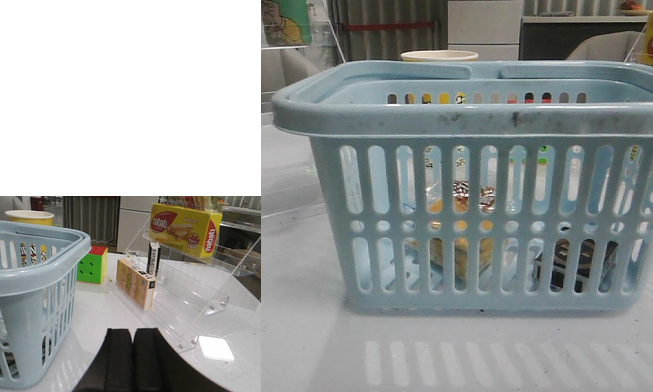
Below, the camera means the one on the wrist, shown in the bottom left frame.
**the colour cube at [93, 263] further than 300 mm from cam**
Yes.

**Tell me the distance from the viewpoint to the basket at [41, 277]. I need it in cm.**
19.0 cm.

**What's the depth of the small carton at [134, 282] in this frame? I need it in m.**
0.496 m.

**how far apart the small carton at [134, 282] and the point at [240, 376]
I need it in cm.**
28.3 cm.

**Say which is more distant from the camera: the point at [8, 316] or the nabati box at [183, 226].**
The nabati box at [183, 226].

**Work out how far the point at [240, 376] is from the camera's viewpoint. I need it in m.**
0.342 m.

